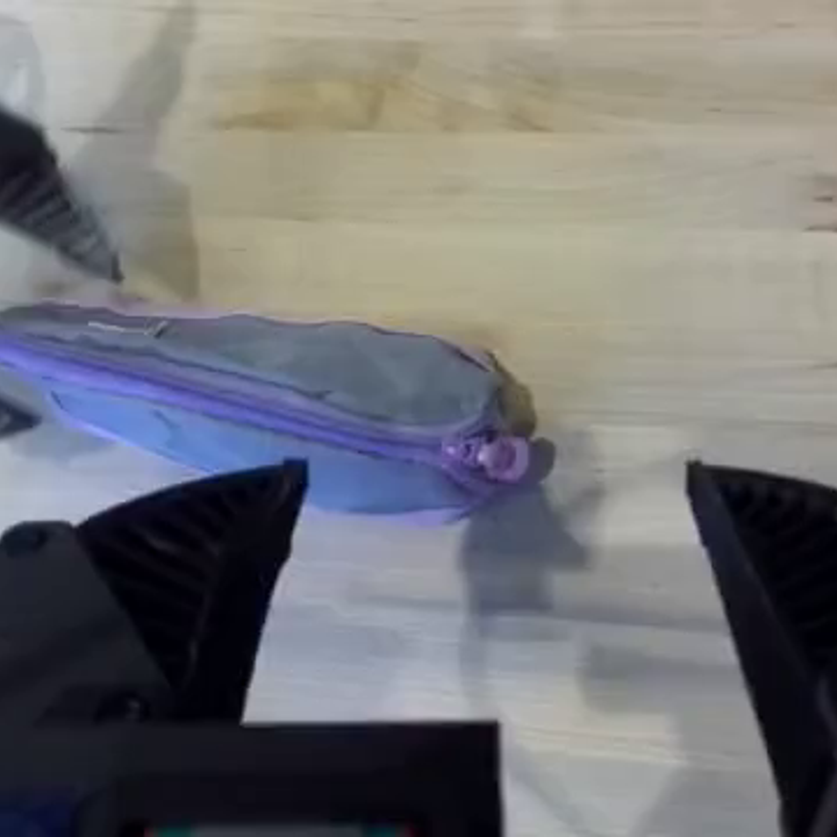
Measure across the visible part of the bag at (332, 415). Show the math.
True size ≈ 20.0 cm
Endpoints: (46, 392), (528, 432)
Apparent size = √((528 - 46)² + (432 - 392)²) = 484 px
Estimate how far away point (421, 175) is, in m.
0.410
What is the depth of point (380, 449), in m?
0.322
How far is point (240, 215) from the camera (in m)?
0.421
